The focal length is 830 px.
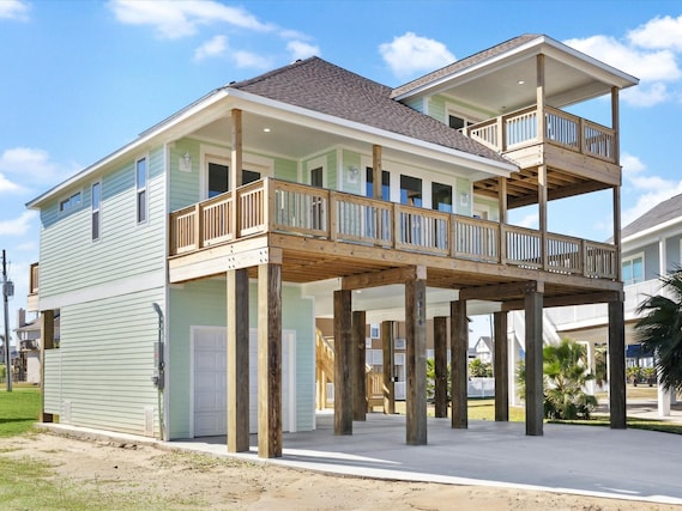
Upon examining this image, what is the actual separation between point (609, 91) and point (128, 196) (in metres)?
14.0

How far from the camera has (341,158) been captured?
63.6 ft

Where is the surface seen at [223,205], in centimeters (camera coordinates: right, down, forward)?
(-232, -99, 1639)

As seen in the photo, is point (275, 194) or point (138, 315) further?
point (138, 315)

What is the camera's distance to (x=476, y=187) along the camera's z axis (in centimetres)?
2386

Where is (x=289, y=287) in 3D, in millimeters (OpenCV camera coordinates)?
(-1292, 811, 20803)

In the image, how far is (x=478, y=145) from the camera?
73.5ft

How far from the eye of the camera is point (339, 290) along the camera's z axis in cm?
1980

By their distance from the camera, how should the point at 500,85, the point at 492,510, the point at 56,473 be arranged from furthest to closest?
1. the point at 500,85
2. the point at 56,473
3. the point at 492,510

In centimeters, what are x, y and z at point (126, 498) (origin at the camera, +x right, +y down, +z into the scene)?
(-293, 332, 1131)

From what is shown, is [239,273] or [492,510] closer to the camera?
[492,510]

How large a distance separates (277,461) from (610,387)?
11891 millimetres

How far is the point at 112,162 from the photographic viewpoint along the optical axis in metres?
20.3

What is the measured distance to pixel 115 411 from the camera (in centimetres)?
2032

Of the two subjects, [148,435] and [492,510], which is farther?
[148,435]

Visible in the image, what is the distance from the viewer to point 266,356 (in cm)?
1465

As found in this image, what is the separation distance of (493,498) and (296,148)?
10.8m

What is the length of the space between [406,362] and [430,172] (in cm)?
620

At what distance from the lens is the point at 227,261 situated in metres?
16.0

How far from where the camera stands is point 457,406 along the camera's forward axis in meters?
21.5

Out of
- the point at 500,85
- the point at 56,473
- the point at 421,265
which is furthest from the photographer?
the point at 500,85

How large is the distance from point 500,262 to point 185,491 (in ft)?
33.4

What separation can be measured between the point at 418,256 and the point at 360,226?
166 cm
